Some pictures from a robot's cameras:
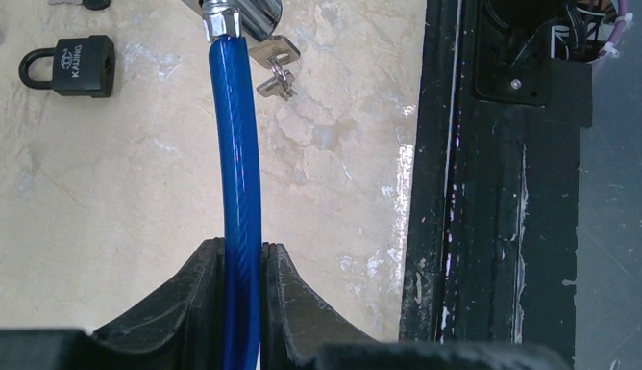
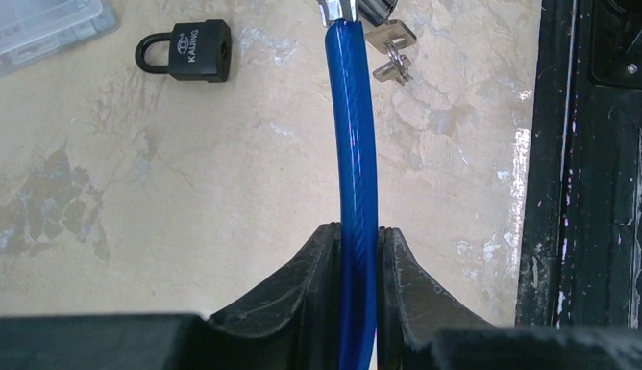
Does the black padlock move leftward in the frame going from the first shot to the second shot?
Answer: no
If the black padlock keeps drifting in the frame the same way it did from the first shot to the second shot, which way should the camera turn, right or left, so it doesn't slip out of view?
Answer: right
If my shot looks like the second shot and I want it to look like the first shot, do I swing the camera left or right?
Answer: right
